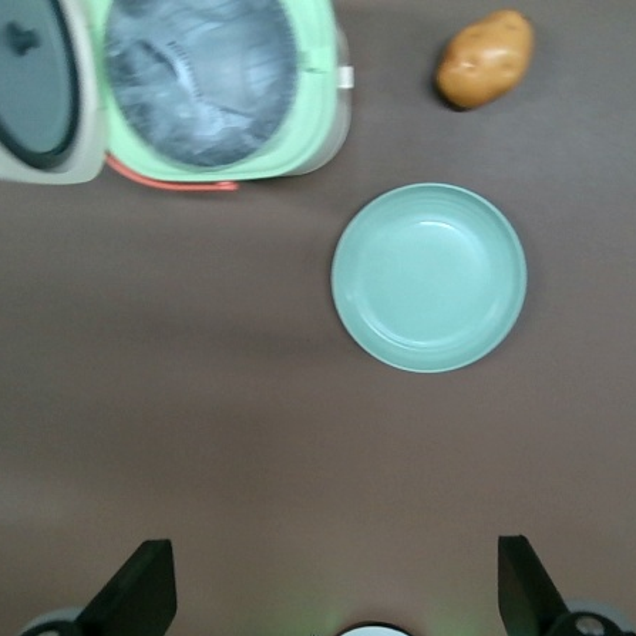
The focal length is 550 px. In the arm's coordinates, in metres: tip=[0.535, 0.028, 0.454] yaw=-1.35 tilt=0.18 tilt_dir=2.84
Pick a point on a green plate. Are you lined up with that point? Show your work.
Green plate: at (428, 263)
Where the gripper would land: (407, 272)
Error right in the picture ≈ 0.023 m
Error up in the picture ≈ 0.009 m
Picture right, in the arm's axes = (cos(yaw), sin(yaw)) = (cos(-1.35), sin(-1.35)) = (0.219, -0.976)
Picture up, in the arm's axes = (-sin(yaw), cos(yaw)) = (0.976, 0.219)
Move = error right * picture right + error up * picture up = 0.023 * (0.219, -0.976) + 0.009 * (0.976, 0.219) = (0.014, -0.020) m
Target = tip + move = (0.535, 0.028) + (0.014, -0.020) = (0.549, 0.008) m
Distance to move = sqrt(0.014^2 + (-0.020)^2) = 0.024 m
Lined up (within 0.02 m)? 0.024 >= 0.02, so no
